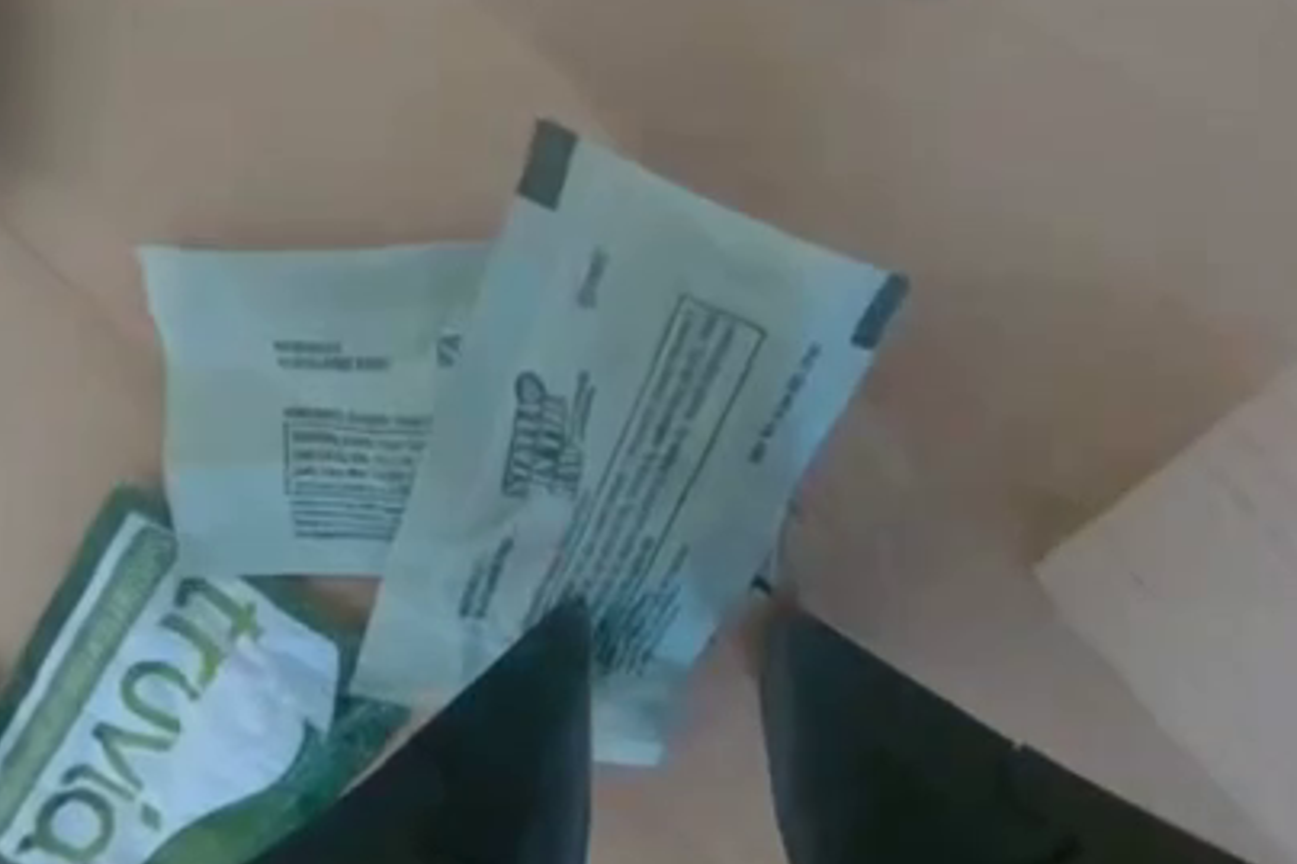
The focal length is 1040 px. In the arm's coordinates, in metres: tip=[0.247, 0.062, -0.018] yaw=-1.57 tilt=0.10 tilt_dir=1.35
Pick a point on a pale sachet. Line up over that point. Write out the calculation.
Pale sachet: at (672, 335)
Where the gripper would land: (689, 658)
Error right in the picture ≈ -0.002 m
Error up in the picture ≈ 0.036 m
Picture right, in the arm's axes = (cos(yaw), sin(yaw)) = (cos(-1.57), sin(-1.57)) = (0.001, -1.000)
Picture up, in the arm's axes = (-sin(yaw), cos(yaw)) = (1.000, 0.001)
Move = error right · picture right + error up · picture up = -0.002 · (0.001, -1.000) + 0.036 · (1.000, 0.001) = (0.036, 0.002) m
Goal = tip + move = (0.247, 0.062) + (0.036, 0.002) = (0.283, 0.064) m
Distance to move = √(0.036² + 0.002²) = 0.036 m
Lined up before the move (within 0.02 m)? 0.036 ≥ 0.02, so no
